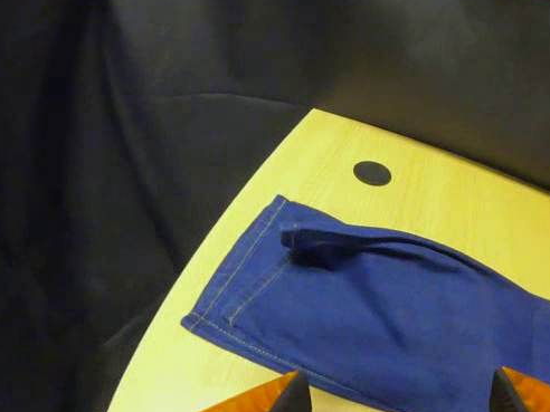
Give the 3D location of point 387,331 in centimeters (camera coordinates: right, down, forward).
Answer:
(9.7, 13.0, 29.5)

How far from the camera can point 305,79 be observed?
21.15 inches

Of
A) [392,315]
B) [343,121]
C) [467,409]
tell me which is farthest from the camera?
[343,121]

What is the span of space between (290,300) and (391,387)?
12.8cm

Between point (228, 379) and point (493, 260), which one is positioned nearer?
point (228, 379)

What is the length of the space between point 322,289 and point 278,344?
2.96 inches

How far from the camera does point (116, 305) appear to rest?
71.1cm

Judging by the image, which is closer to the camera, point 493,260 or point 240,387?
point 240,387

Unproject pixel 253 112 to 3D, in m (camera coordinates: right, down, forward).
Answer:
(-0.046, -0.180, 0.602)

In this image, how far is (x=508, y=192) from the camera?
471mm

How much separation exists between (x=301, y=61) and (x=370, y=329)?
0.439 metres

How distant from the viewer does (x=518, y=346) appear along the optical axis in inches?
10.72

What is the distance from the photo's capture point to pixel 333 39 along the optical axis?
18.26 inches

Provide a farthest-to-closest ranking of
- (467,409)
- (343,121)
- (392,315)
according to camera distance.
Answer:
(343,121) > (392,315) > (467,409)

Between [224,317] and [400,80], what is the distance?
0.420 m

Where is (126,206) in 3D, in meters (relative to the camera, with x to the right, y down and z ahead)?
(-0.305, -0.006, 0.683)

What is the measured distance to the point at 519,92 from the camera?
384mm

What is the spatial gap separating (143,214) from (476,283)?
64.0cm

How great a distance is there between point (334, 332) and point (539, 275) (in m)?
0.287

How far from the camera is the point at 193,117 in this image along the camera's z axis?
2.018 feet

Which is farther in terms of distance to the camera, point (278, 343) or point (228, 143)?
point (228, 143)

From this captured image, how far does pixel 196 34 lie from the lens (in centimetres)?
50.4

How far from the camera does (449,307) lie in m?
0.306
